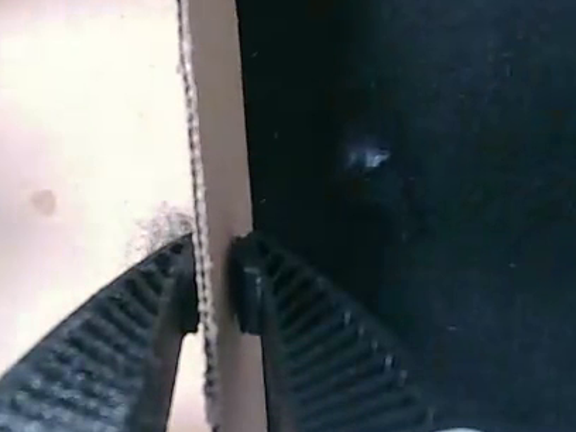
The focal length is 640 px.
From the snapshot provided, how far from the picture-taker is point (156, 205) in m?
0.151

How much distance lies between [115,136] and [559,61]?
0.330 ft

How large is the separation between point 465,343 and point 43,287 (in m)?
0.102

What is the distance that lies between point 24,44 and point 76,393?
9.2cm

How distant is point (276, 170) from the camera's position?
150 millimetres

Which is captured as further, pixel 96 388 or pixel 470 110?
pixel 470 110

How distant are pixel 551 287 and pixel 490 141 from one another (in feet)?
0.115

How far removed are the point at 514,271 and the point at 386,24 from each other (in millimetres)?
62

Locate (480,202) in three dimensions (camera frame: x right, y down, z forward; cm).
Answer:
(4.3, -0.3, 14.6)

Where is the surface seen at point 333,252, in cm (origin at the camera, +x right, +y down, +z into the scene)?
(1.1, 0.8, 15.1)

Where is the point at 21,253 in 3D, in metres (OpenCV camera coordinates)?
(-0.067, 0.009, 0.159)

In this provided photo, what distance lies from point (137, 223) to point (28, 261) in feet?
0.101

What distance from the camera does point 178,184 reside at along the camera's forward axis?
5.92 inches

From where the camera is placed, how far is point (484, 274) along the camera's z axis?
0.486ft

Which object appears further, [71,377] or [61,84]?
[61,84]

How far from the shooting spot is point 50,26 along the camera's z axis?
0.144 meters

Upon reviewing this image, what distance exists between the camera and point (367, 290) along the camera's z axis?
5.98 inches

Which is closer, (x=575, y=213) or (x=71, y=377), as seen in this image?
(x=71, y=377)

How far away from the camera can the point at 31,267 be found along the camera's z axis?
0.519 feet

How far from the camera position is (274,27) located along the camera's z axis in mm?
145

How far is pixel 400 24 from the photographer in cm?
14.2
